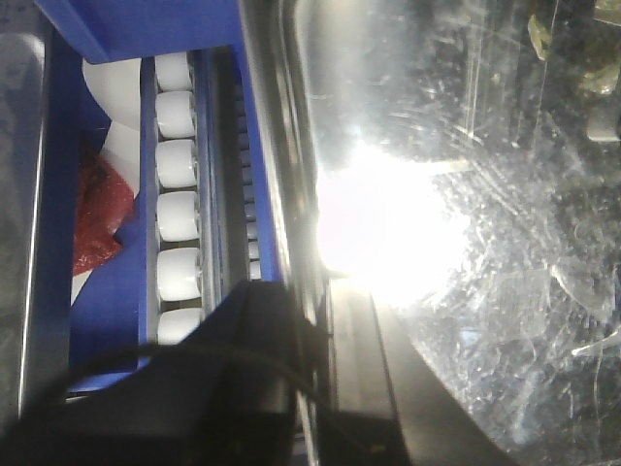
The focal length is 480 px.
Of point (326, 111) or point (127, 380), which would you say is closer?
point (127, 380)

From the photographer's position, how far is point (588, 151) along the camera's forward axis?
0.542 feet

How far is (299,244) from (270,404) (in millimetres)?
50

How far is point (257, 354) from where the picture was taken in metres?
0.086

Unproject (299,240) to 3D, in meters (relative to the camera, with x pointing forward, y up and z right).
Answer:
(0.122, -0.007, 0.000)

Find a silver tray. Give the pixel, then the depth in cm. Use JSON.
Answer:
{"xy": [505, 292], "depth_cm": 16.0}

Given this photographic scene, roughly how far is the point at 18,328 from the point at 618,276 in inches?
10.68

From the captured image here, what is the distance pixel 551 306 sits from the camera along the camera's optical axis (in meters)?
0.164

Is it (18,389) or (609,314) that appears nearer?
(609,314)

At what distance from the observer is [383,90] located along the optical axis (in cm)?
15.2

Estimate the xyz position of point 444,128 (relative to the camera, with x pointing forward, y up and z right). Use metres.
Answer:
(0.155, 0.027, 0.047)

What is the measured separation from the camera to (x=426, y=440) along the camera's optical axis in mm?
63

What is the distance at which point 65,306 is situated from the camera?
11.00 inches

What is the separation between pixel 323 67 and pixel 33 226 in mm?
198

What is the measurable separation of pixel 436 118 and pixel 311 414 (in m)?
0.103

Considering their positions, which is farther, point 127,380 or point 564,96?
point 564,96

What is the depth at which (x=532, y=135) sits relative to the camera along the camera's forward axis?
0.529 feet

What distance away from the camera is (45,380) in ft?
0.840
